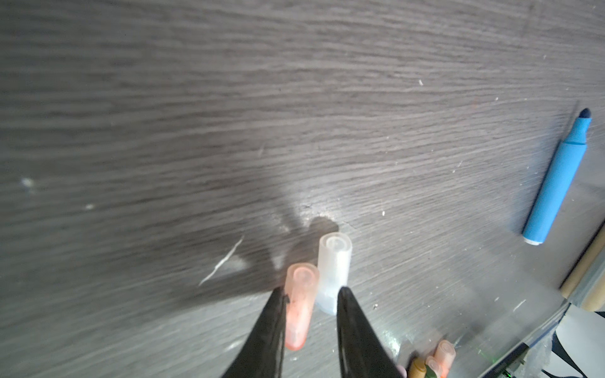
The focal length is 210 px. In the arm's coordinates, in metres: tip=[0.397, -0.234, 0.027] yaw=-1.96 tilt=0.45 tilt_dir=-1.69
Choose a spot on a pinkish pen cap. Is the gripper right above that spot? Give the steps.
Pinkish pen cap: at (303, 273)
Going straight down, the gripper lands at: (308, 302)
Offset right in the picture ≈ 0.000 m
Offset up in the picture ≈ 0.010 m
Picture right, in the arm's axes = (cos(yaw), sin(yaw)) = (cos(-1.96), sin(-1.96)) = (-0.379, -0.925)
Picture up, in the arm's axes = (-sin(yaw), cos(yaw)) = (0.925, -0.379)
Move = offset right * picture right + offset up * picture up = 0.000 * (-0.379, -0.925) + 0.010 * (0.925, -0.379) = (0.009, -0.004) m
New position = tip + move = (0.397, -0.234) + (0.009, -0.004) = (0.406, -0.238) m
Distance to move = sqrt(0.009^2 + (-0.004)^2) = 0.010 m
Lined up (within 0.02 m)? 0.010 < 0.02, so yes
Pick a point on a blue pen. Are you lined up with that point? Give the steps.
Blue pen: at (536, 230)
Going straight down, the gripper lands at: (308, 302)
Offset right in the picture ≈ 0.239 m
Offset up in the picture ≈ -0.030 m (as if seen from straight overhead; perspective puts the point's pixel above the landing spot)
Picture right, in the arm's axes = (cos(yaw), sin(yaw)) = (cos(-1.96), sin(-1.96)) = (-0.379, -0.925)
Picture up, in the arm's axes = (-sin(yaw), cos(yaw)) = (0.925, -0.379)
Move = offset right * picture right + offset up * picture up = 0.239 * (-0.379, -0.925) + (-0.030) * (0.925, -0.379) = (-0.118, -0.210) m
New position = tip + move = (0.397, -0.234) + (-0.118, -0.210) = (0.279, -0.444) m
Distance to move = sqrt((-0.118)^2 + (-0.210)^2) = 0.241 m
Lined up (within 0.02 m)? 0.241 >= 0.02, so no
